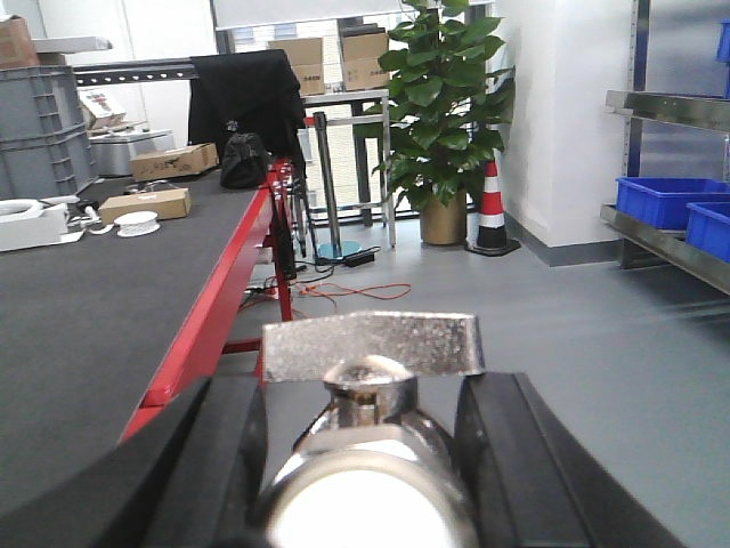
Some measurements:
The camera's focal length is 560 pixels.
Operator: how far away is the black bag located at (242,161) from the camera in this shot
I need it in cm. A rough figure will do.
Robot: 183 cm
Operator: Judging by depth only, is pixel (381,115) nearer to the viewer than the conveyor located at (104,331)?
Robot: no
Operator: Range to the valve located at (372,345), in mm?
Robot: 119 mm
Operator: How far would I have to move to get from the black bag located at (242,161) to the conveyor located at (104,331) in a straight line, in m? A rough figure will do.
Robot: 0.99 m
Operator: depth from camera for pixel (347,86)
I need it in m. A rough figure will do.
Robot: 3.11 m
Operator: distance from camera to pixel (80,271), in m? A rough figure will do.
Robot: 1.23 m
